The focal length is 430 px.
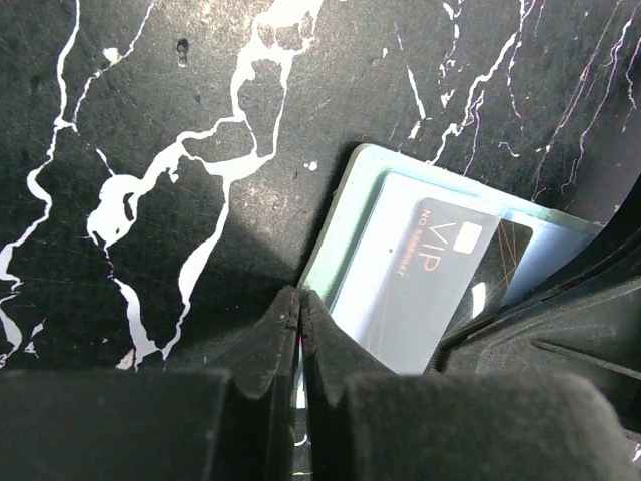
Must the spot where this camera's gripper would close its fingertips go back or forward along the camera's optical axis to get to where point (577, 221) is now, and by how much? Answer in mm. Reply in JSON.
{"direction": "forward", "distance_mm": 44}

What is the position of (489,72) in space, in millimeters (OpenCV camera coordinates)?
(58, -57, 150)

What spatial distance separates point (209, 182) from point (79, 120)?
35 mm

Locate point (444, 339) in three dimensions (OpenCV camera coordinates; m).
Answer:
(0.051, 0.041, 0.179)

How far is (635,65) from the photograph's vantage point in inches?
7.16

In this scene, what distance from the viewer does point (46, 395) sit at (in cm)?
3.1

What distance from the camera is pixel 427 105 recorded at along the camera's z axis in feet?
0.47

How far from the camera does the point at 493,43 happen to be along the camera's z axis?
0.477ft

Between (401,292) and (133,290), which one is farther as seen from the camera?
(401,292)

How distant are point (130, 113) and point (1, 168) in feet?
0.10

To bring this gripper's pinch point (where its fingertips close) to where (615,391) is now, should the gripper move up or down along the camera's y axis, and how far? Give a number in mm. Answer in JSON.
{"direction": "down", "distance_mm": 41}

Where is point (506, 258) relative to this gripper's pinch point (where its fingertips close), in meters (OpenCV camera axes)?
(0.082, -0.012, 0.028)

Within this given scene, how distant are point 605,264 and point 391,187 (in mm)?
93

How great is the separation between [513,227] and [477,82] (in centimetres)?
5.9

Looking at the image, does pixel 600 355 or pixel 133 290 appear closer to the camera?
pixel 133 290

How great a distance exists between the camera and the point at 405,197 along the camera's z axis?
0.15m

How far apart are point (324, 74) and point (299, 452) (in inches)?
5.94

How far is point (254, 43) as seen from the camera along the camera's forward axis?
0.11 metres

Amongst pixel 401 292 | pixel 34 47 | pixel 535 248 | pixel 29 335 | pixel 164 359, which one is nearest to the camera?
pixel 34 47

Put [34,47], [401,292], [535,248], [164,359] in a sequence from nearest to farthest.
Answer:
[34,47]
[164,359]
[401,292]
[535,248]

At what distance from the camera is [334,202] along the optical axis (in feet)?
0.46

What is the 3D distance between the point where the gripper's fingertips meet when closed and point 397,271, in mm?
36

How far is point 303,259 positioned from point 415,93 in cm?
6.4

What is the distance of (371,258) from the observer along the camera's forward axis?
149mm

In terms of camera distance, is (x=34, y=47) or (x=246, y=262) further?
(x=246, y=262)

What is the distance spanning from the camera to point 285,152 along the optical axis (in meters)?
0.13

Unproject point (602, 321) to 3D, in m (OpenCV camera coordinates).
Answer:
(0.108, 0.031, 0.167)
